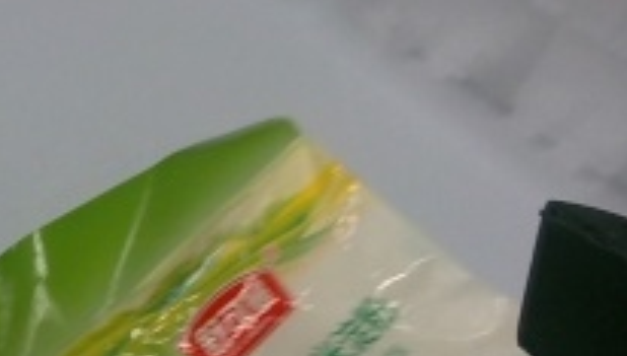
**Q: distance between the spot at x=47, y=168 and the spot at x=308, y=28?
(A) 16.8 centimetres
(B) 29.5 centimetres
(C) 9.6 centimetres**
A

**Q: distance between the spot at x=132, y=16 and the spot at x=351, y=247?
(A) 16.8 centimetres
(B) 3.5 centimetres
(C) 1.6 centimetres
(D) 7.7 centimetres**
A

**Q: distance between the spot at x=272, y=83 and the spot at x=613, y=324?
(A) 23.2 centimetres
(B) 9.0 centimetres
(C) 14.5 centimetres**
A

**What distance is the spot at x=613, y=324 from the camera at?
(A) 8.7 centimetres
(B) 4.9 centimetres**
A

